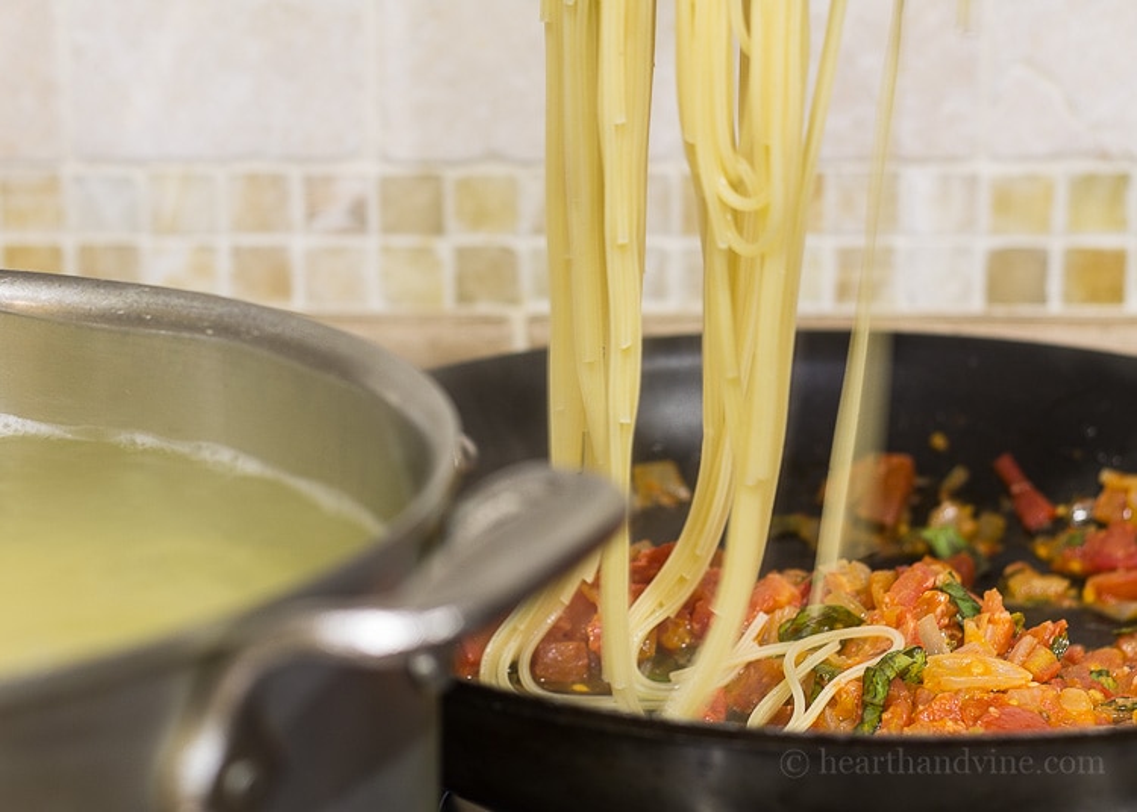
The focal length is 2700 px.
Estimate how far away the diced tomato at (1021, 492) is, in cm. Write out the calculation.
Edges: (994, 460), (1049, 526)
Physical span ≈ 3.0 cm
Apparent span = √((1049 - 994)² + (526 - 460)²) = 86 px
Distance from the camera = focal length × physical span / apparent span = 2700 × 3.0 / 86 = 94.2 cm
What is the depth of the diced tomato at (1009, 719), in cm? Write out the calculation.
Edges: (977, 721), (1046, 721)
Physical span ≈ 2.0 cm
Apparent span = 1046 - 977 = 69 px
Distance from the camera = focal length × physical span / apparent span = 2700 × 2.0 / 69 = 78.3 cm
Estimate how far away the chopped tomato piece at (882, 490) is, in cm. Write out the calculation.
Edges: (884, 452), (884, 528)
Physical span ≈ 2.6 cm
Apparent span = 528 - 452 = 76 px
Distance from the camera = focal length × physical span / apparent span = 2700 × 2.6 / 76 = 92.4 cm
